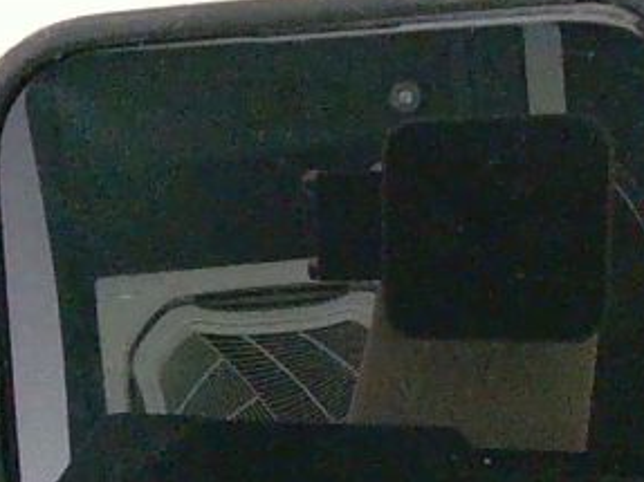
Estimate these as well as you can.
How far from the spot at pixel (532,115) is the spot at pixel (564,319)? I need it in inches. 0.8 inches
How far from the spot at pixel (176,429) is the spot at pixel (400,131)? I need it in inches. 1.5 inches
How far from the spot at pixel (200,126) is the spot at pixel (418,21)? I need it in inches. 0.9 inches
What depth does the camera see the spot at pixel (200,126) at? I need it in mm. 90 millimeters
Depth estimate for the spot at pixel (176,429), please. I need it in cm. 9.1 centimeters
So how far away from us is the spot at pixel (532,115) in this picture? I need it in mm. 85 millimeters
